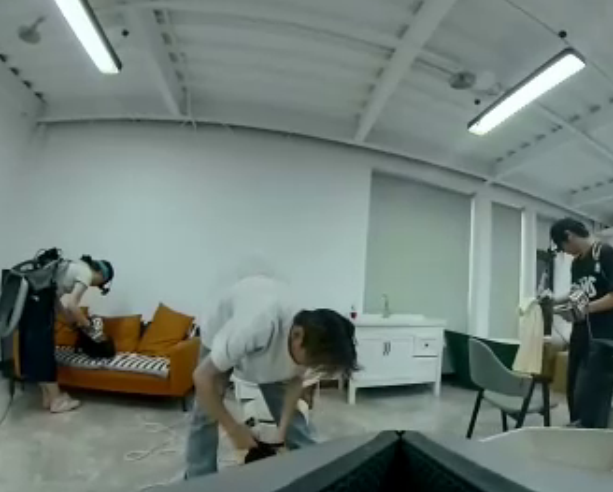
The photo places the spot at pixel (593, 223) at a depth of 10.3 feet.
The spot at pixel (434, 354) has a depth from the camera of 7.7 feet.
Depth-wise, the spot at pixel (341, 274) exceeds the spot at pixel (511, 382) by 6.1 feet.
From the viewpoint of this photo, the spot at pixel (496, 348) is 7.3 feet away.
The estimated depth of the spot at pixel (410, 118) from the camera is 8.6 feet.
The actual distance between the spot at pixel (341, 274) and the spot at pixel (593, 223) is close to 14.4 feet.
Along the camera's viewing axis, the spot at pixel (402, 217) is 10.2 feet out.
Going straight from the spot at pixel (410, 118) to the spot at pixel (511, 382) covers 8.4 feet.
